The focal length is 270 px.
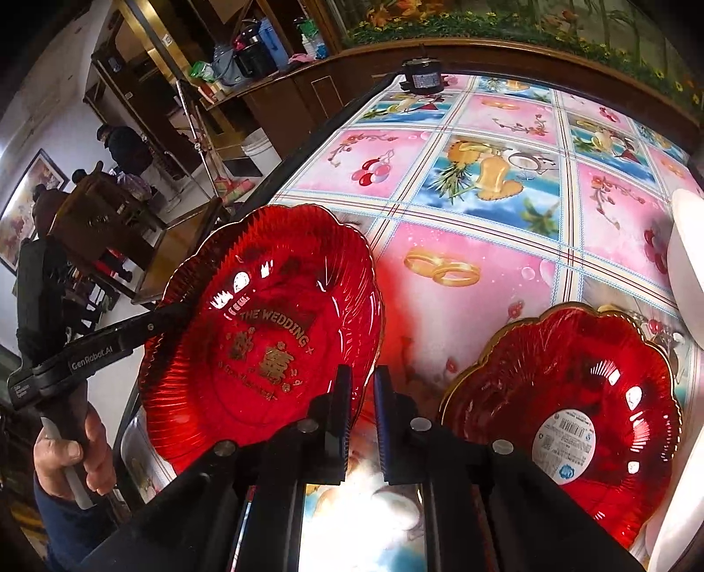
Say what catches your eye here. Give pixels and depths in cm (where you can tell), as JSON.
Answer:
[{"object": "white dish", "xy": [689, 255]}, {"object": "lettered plate", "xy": [264, 335], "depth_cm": 19.4}]

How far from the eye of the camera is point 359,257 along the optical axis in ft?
0.56

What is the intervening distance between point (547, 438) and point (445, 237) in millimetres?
153

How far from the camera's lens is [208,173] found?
1.57m

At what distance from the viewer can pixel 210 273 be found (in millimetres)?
212

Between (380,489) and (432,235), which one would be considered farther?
(432,235)

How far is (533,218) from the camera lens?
0.17m

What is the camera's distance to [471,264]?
173mm

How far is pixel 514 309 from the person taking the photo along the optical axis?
0.492 ft

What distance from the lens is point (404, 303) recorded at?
0.579ft

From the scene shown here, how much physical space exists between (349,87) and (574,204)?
4.369 ft

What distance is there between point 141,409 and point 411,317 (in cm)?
29.0

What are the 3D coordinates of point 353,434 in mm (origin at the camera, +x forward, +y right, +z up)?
(147, -3, -77)

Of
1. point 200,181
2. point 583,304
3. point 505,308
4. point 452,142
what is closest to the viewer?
point 583,304

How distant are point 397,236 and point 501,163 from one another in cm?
13.4

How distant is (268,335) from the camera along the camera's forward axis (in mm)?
193

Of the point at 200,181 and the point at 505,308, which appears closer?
the point at 505,308

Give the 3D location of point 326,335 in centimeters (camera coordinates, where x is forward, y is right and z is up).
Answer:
(18.0, -2.2, -2.2)
